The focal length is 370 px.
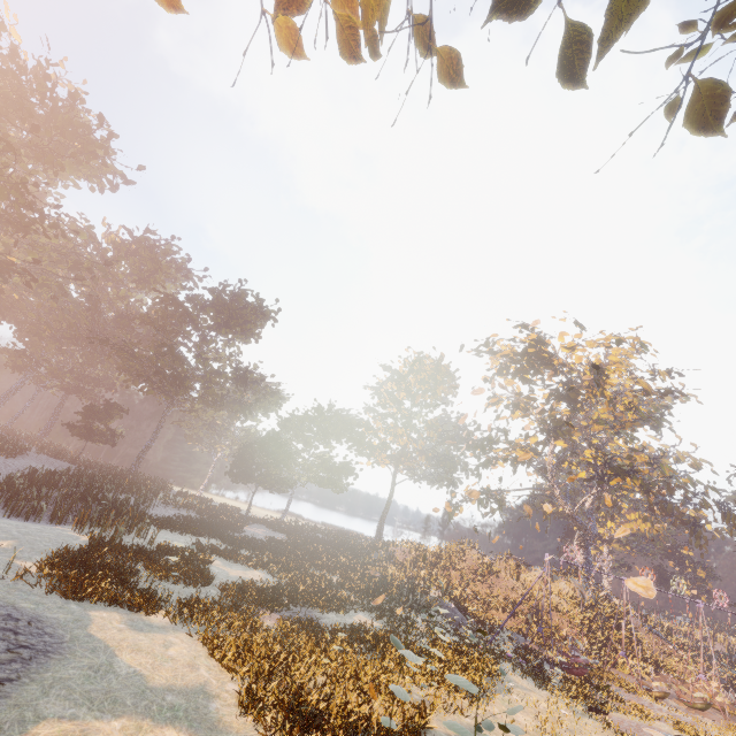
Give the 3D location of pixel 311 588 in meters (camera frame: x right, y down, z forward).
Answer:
(-2.82, 10.90, 18.22)

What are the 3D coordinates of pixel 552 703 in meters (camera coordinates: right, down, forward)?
(6.87, 12.48, 13.70)

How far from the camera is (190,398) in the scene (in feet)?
132

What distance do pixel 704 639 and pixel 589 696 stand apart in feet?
168

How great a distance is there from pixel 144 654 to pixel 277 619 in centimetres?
544

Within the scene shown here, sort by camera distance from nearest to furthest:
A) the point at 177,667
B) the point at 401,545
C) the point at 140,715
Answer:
the point at 140,715 → the point at 177,667 → the point at 401,545

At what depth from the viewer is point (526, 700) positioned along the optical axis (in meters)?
13.0

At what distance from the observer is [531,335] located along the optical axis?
34.0 m

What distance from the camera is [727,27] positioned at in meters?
4.52

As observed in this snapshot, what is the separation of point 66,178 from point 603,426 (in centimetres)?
6514

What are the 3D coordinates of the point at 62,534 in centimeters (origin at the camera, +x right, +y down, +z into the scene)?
(-1322, 720, 1594)

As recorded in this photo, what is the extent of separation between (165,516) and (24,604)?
17.1 meters

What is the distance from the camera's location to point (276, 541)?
96.6 ft

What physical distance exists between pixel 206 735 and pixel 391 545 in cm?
3606

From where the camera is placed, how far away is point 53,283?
4019 cm

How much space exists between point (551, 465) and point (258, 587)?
112 feet

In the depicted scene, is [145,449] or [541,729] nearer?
[541,729]

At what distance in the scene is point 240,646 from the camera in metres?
10.1

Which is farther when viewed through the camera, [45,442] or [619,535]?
[45,442]

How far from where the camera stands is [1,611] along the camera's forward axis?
8.70 metres

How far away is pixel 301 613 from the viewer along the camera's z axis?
15289 mm

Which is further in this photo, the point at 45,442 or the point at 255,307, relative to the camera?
the point at 45,442

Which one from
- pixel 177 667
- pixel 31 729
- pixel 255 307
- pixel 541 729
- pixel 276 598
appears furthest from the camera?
pixel 255 307
